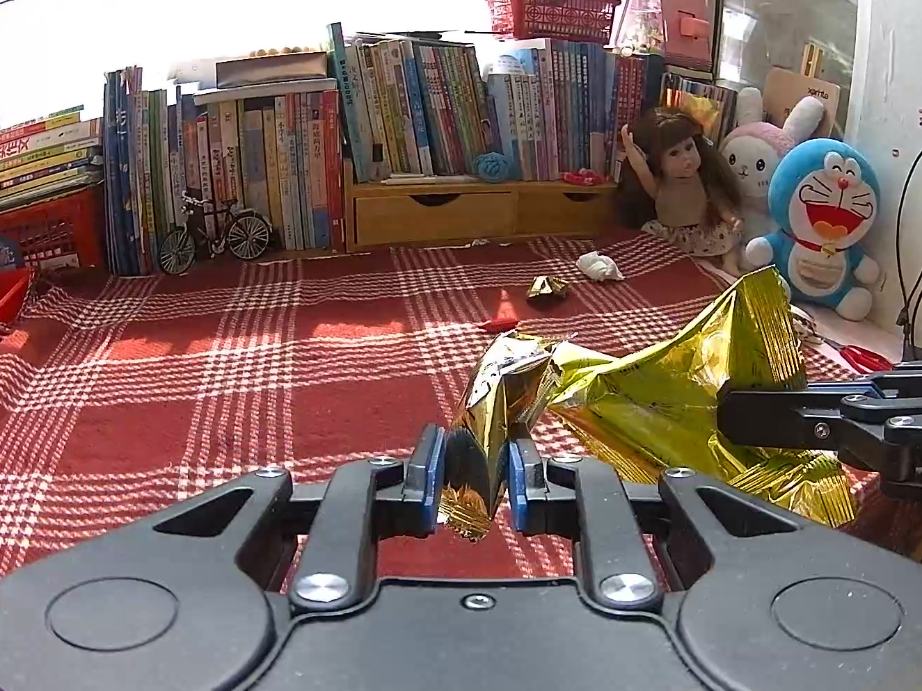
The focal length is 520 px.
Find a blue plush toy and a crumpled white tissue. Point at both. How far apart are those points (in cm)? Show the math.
Blue plush toy: pixel (822, 220), depth ≈ 56.5 cm
Crumpled white tissue: pixel (597, 266), depth ≈ 64.7 cm
Offset across the image ≈ 30.5 cm
Depth offset = 64.7 − 56.5 = 8.2 cm
Straight-line distance = √(offset across the image² + depth offset²) = √(30.5² + 8.2²) = 31.6 cm
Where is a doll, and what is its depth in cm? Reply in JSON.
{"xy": [680, 180], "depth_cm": 73.4}
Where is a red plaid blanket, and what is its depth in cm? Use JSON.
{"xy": [203, 375], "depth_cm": 41.7}
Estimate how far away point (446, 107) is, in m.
0.76
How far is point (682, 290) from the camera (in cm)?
63.3
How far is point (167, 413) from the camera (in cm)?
36.5
